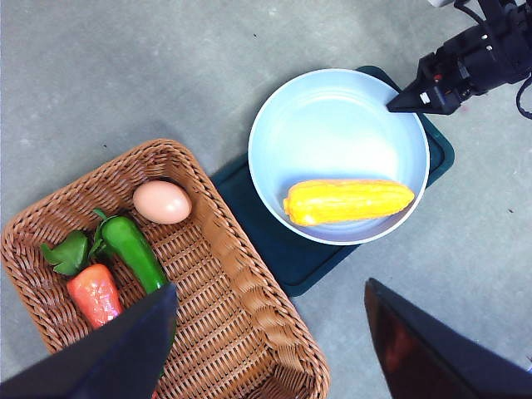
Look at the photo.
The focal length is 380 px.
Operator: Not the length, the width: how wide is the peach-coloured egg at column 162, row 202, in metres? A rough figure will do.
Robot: around 0.06 metres
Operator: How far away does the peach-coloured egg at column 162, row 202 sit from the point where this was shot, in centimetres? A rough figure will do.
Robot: around 38 centimetres
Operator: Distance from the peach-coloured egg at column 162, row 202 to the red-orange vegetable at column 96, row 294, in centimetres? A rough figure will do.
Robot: around 11 centimetres
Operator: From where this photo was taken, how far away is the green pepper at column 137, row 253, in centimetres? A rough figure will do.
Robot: around 37 centimetres
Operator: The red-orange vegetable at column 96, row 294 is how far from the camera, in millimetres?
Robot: around 358 millimetres
